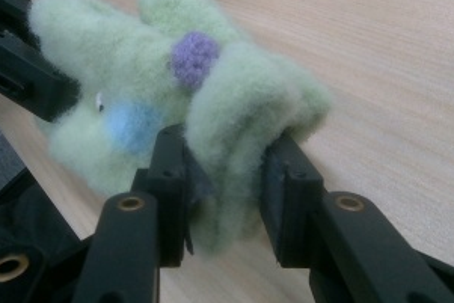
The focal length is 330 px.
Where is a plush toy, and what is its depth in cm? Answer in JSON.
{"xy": [169, 68], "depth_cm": 8.5}
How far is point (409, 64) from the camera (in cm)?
13.4
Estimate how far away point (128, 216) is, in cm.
6.3
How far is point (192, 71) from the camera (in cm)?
8.4
